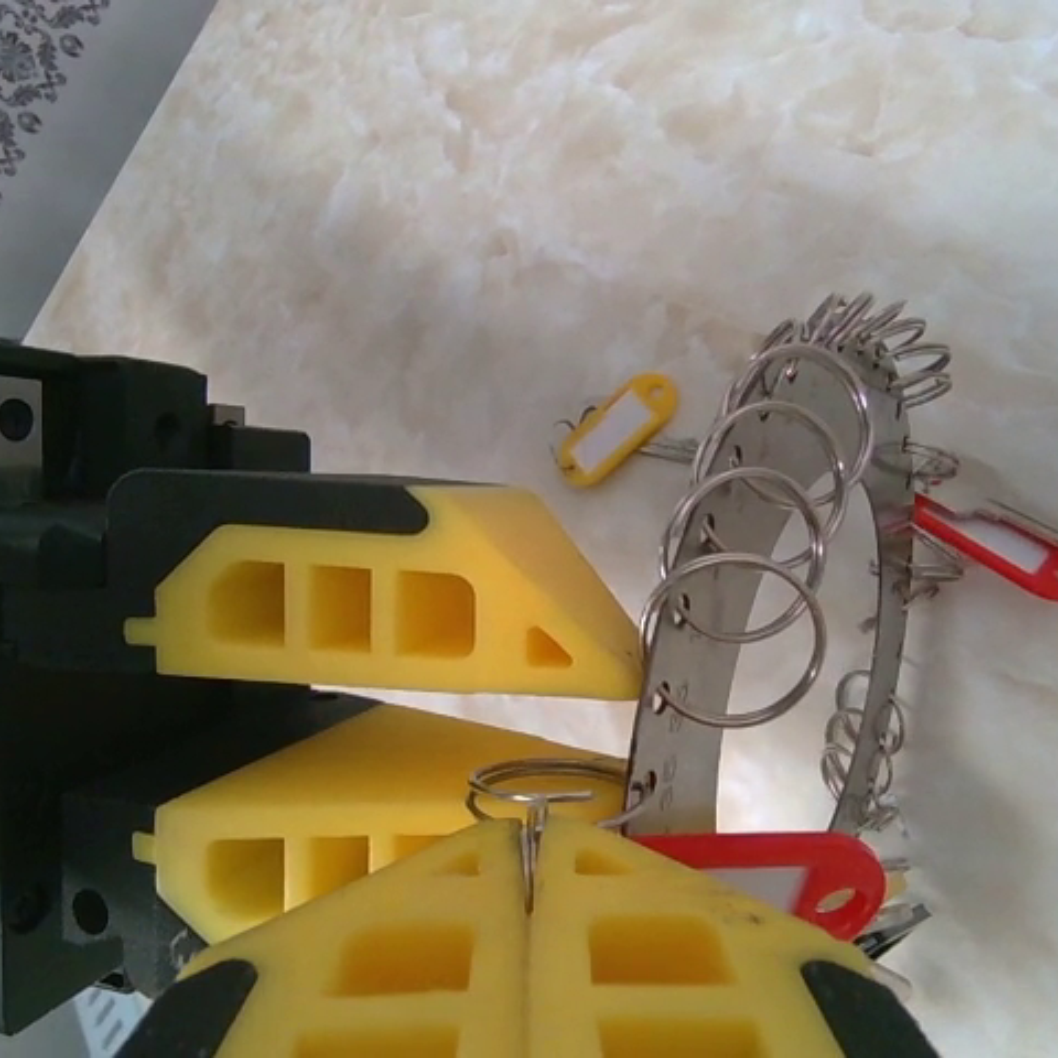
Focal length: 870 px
Which is closer to where the photo was taken from, the red-tagged key located at x=770, y=871 or the tabletop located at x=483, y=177?
Options: the red-tagged key | the tabletop
the red-tagged key
Okay, and how long is the yellow-tagged key located at x=616, y=424?
Options: 0.048 meters | 0.025 meters
0.048 meters
